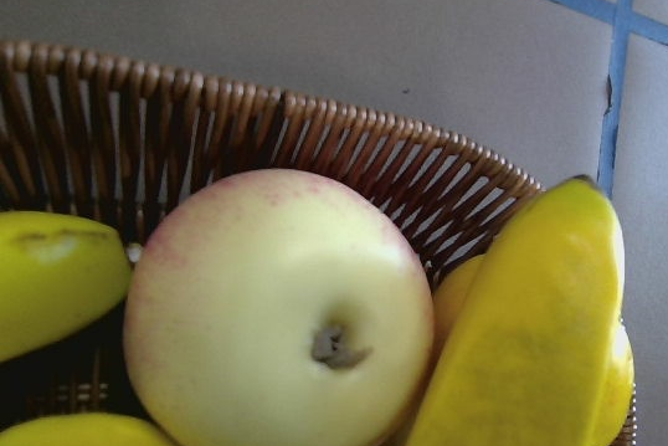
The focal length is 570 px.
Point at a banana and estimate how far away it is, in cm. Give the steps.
Position in the image: (65, 266)
Edges: (65, 214), (65, 337)
Size in the image = 337 - 214 = 123 px
Real size ≈ 3.1 cm
Distance from the camera = focal length * real size / size in the image = 570 * 3.1 / 123 = 14.4 cm
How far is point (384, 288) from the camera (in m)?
0.14
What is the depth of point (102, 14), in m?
0.18
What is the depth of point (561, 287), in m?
0.13
